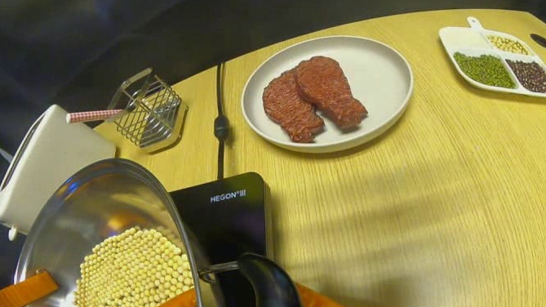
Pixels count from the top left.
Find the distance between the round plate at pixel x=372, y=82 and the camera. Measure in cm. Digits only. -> 29.4
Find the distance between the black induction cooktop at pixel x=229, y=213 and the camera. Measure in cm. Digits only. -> 19.9
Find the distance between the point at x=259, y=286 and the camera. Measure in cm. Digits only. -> 9.3
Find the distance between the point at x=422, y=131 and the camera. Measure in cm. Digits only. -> 23.7
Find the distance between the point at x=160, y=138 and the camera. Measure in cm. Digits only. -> 36.4
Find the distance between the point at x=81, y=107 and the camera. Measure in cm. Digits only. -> 50.8
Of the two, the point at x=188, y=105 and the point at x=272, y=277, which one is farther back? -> point at x=188, y=105
